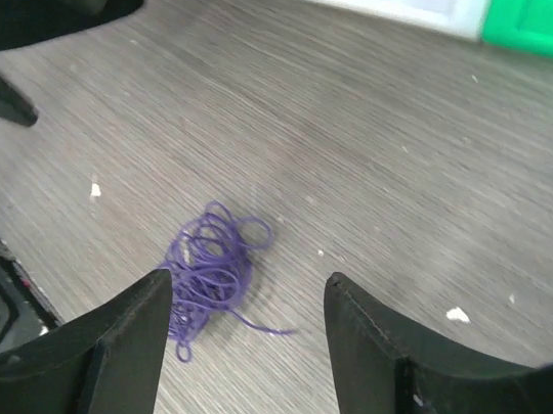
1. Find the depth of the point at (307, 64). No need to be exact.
roughly 30 centimeters
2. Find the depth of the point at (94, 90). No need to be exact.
roughly 38 centimeters
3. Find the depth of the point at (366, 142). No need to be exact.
roughly 27 centimeters
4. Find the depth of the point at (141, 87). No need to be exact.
roughly 36 centimeters
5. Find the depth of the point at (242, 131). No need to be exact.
roughly 31 centimeters
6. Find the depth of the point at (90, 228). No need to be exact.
roughly 35 centimeters
